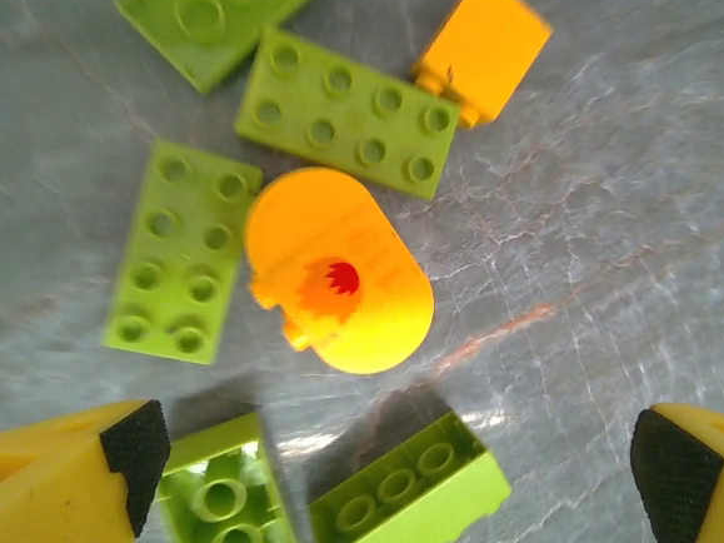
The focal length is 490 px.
Q: If I stand where the camera is, which way do I move my hand to go from the green lego at (179, 268) to the green brick at (318, 105), right or left?
(A) left
(B) right
A: B
Q: Held up as a printed transparency and seen from its reverse side, which side of the green lego at (179, 268) would the orange lego at (354, 295) be on, right or left?
(A) left
(B) right
A: A
